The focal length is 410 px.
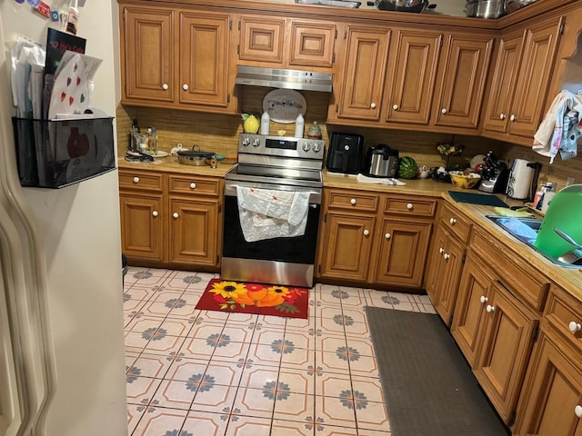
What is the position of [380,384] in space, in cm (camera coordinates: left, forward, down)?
(-49, 222, 90)

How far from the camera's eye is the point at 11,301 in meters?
0.70

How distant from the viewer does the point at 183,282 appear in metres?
3.21

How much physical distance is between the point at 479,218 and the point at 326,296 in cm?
130

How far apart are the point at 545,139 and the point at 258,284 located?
7.06 feet

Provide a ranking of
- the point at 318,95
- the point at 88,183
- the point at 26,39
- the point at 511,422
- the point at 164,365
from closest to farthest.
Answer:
the point at 26,39, the point at 88,183, the point at 511,422, the point at 164,365, the point at 318,95

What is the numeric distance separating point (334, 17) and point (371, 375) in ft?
8.17

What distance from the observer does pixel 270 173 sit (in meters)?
3.39

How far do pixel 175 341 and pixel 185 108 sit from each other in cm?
183

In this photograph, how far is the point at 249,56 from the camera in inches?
123

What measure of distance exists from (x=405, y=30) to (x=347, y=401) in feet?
8.46

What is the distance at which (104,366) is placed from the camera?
122cm

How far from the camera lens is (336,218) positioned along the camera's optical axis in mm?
3133

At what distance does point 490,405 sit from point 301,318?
4.00ft

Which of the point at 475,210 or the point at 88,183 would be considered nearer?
the point at 88,183

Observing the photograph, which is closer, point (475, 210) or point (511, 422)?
point (511, 422)

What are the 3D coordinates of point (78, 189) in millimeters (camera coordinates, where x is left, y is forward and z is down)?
(514, 992, -69)

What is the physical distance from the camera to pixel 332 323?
2783 millimetres

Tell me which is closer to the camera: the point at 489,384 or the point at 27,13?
the point at 27,13

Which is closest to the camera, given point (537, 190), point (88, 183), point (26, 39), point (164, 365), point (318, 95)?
point (26, 39)

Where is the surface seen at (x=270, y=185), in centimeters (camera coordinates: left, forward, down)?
(15, 302, -24)

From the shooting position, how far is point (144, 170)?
312 centimetres

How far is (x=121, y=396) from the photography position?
1.39m
